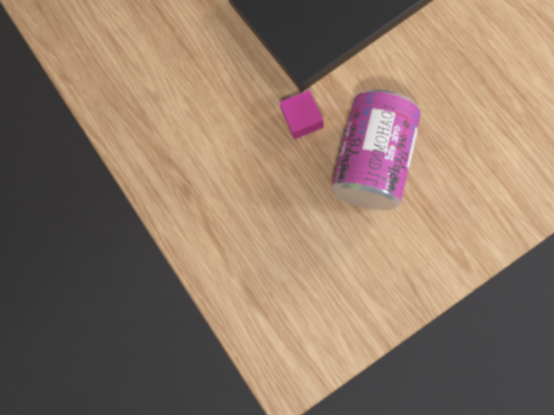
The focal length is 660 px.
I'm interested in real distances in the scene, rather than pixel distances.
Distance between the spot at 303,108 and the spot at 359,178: 122mm
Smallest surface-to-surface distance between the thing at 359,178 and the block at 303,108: 29mm
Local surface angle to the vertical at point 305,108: 90°
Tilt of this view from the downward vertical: 15°
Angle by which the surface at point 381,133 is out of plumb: 87°
